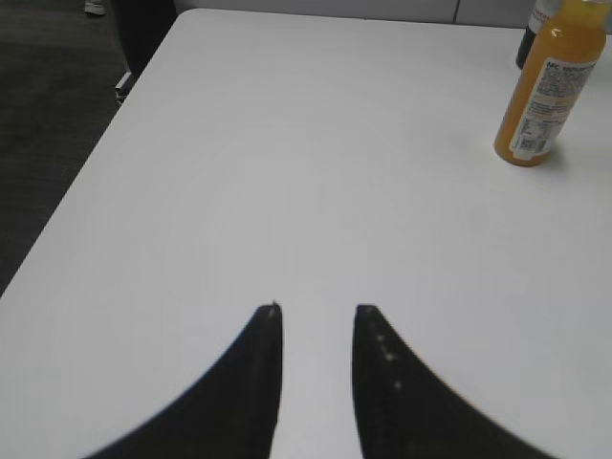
Distance from the claw tips to the bottle at column 570, row 42 is estimated at 37.9 centimetres.
